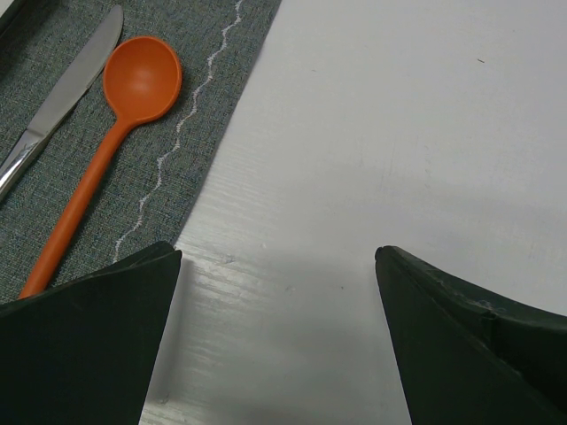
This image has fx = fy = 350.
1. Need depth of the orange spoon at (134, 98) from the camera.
The camera is 18.2cm from the orange spoon at (134, 98).
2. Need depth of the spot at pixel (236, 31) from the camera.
The camera is 20.6cm from the spot at pixel (236, 31).
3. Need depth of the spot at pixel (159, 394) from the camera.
The camera is 14.7cm from the spot at pixel (159, 394).
